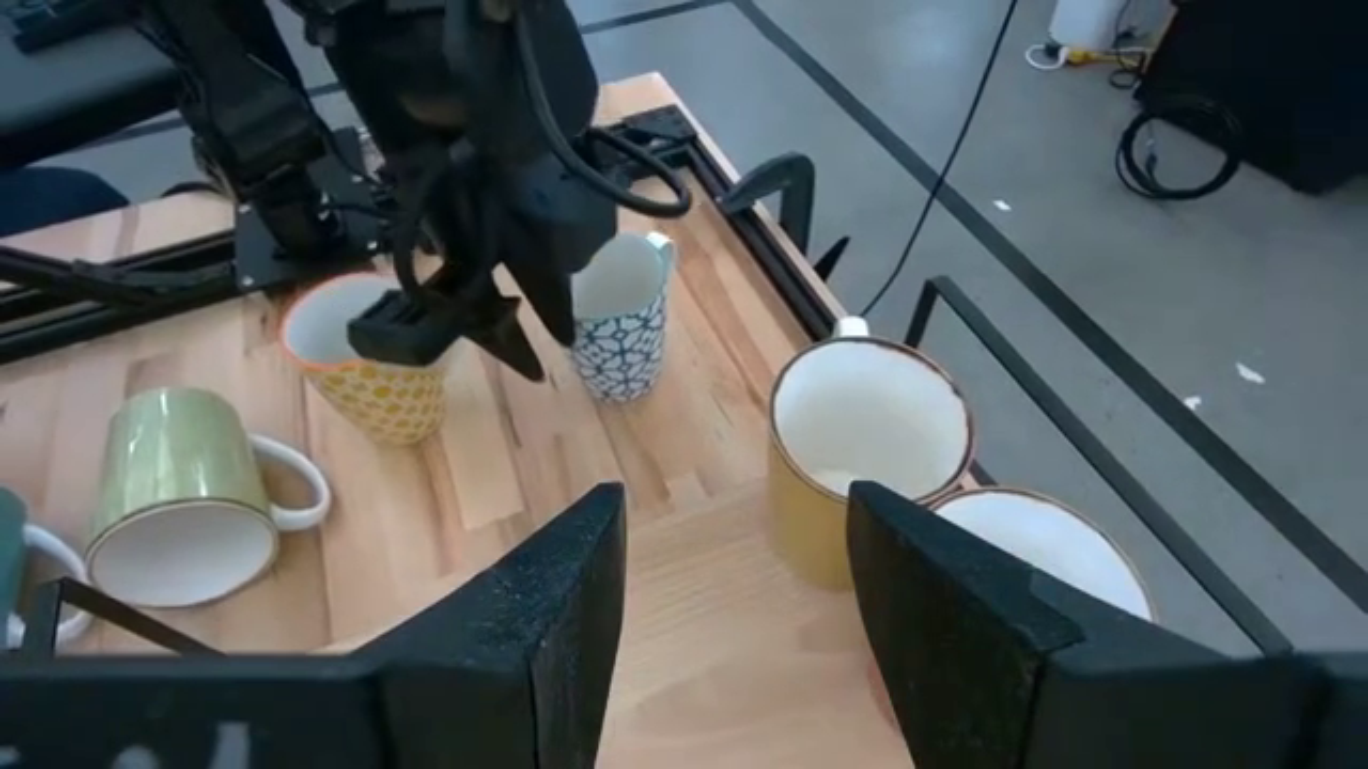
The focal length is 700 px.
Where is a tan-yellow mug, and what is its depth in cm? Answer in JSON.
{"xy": [871, 424], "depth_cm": 32.4}
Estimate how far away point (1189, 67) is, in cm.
202.2
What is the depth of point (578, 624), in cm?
7.3
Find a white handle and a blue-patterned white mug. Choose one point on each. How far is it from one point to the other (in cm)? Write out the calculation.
White handle: pixel (291, 520), depth ~ 45.5 cm
Blue-patterned white mug: pixel (620, 287), depth ~ 47.6 cm
Gap in the image plane ~ 26.6 cm
Depth gap = 47.6 - 45.5 = 2.1 cm
Distance = sqrt(gap in the image plane**2 + depth gap**2) = sqrt(26.6**2 + 2.1**2) = 26.7 cm
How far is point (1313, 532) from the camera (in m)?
1.358
